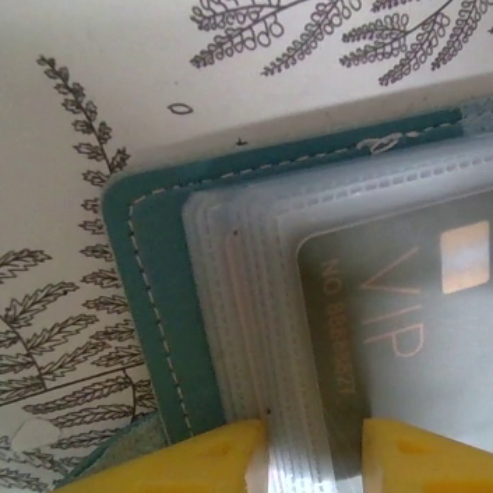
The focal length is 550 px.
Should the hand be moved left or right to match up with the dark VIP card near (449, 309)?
Right
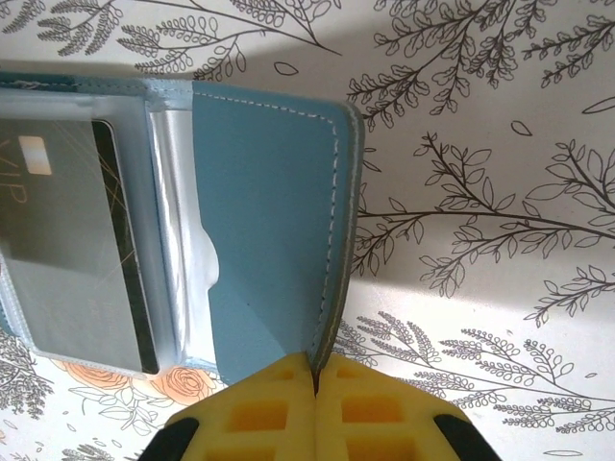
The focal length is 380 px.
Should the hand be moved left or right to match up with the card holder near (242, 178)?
Left
